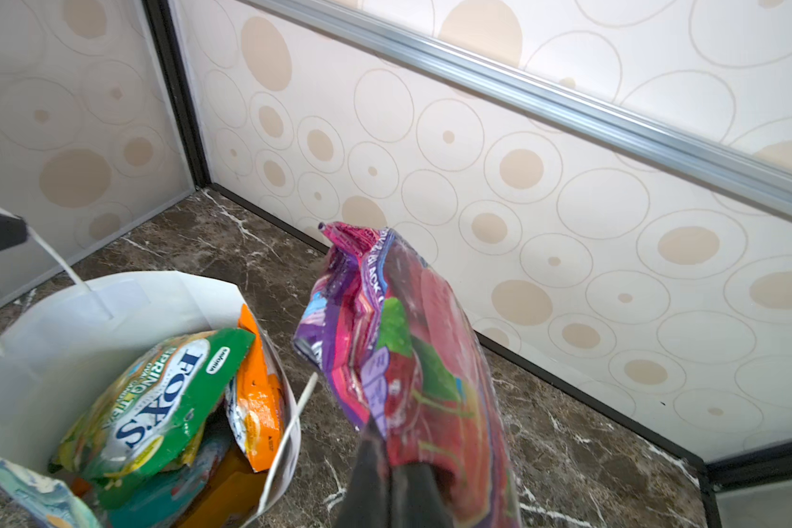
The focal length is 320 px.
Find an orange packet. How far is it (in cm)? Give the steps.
Pixel: (254, 394)
Opposite edges: (227, 388), (281, 387)
Apparent size = √((281 - 227)² + (388 - 387)²) = 54 px
Physical size ≈ 4.5 cm
Distance = focal length × physical size / apparent size = 320 × 4.5 / 54 = 26.7 cm
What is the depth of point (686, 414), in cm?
54.4
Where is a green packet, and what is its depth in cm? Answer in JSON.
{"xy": [150, 412], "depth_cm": 25.0}
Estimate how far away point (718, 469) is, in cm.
55.4
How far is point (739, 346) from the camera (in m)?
0.443
